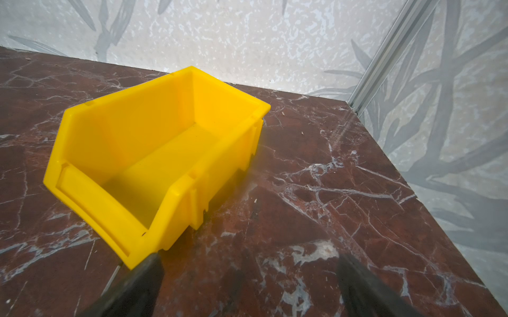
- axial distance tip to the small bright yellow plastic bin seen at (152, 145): 0.14 m
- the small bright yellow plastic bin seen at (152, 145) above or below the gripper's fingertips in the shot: above
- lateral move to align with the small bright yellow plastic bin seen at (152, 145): left 0.12 m
